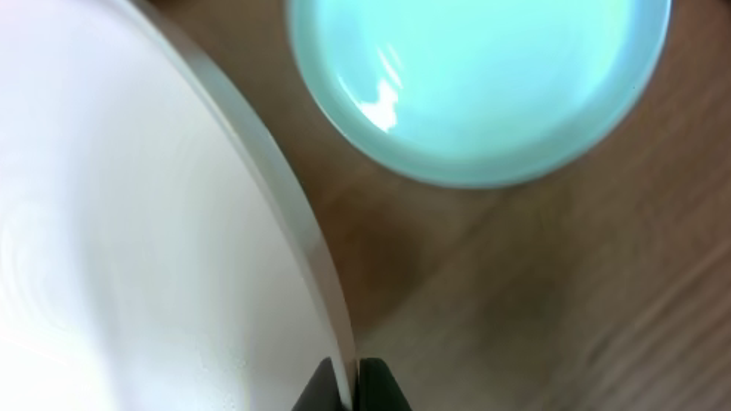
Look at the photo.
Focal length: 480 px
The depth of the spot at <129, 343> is 13cm.
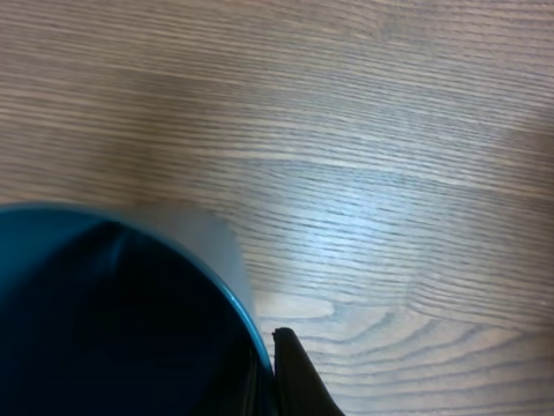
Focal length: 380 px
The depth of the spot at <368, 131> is 24cm.
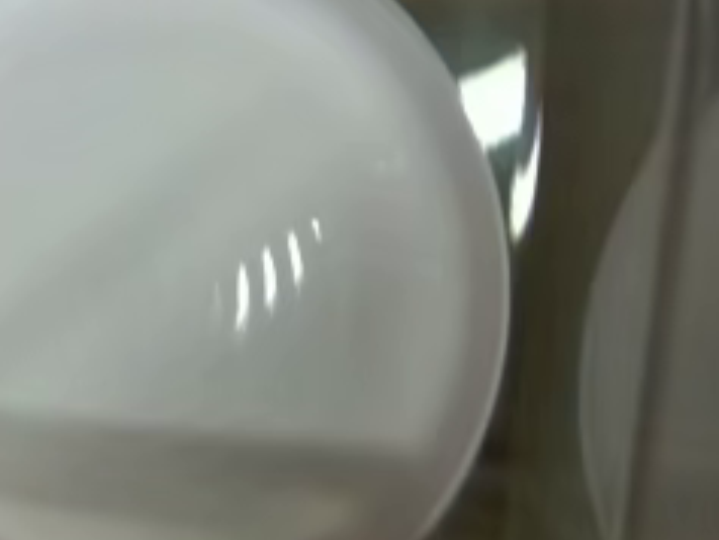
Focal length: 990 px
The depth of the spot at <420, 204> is 24cm.
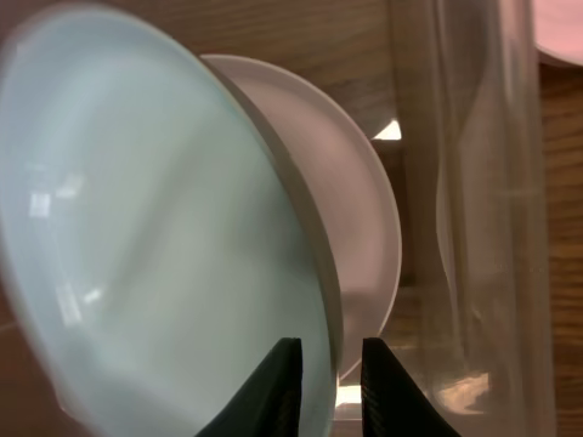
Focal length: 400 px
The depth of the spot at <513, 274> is 20cm.
